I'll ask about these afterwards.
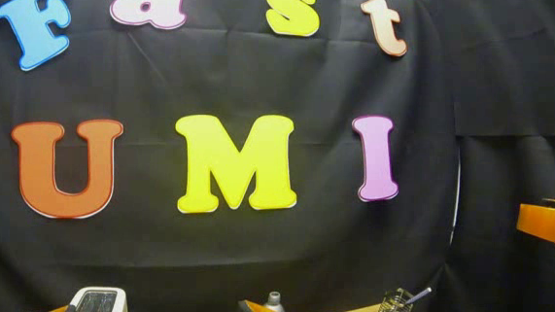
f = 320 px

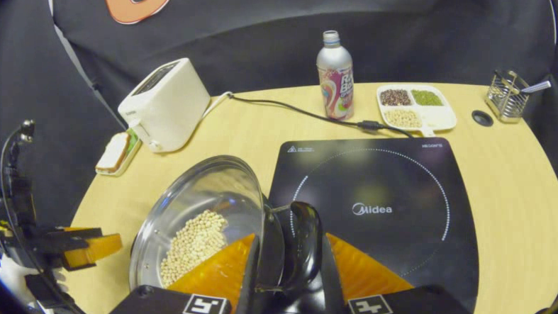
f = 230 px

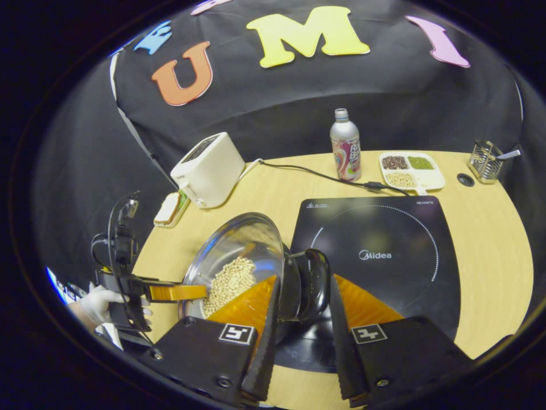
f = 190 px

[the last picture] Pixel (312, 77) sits 17.4 inches from the camera.
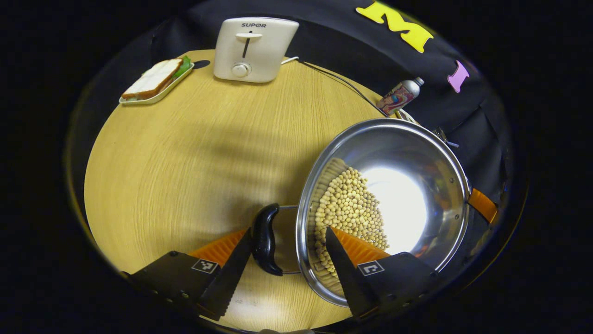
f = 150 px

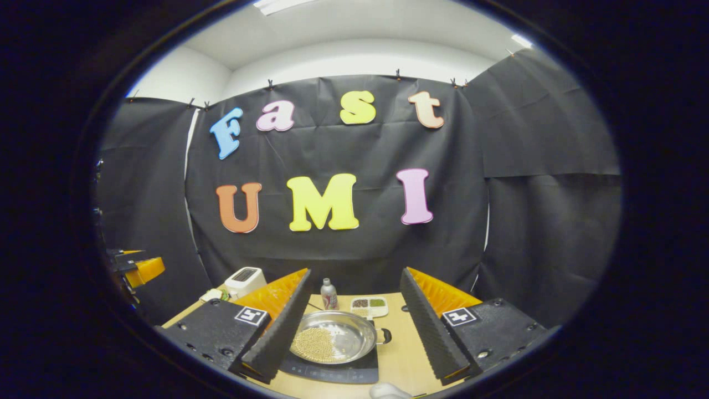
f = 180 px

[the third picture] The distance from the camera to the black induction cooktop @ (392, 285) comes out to 7.1 inches.
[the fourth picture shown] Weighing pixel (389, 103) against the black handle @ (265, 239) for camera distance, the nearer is the black handle @ (265, 239).
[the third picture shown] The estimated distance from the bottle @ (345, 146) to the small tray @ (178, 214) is 22.2 inches.
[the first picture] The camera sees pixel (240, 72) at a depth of 28.5 inches.
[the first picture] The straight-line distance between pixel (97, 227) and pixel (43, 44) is 21.1 inches.
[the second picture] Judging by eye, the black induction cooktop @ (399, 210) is 9.4 inches from the camera.
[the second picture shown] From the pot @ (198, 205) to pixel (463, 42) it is 31.4 inches.
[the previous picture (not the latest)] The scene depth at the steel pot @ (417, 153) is 6.6 inches.
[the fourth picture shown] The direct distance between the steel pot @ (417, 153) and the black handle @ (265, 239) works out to 9.4 inches.
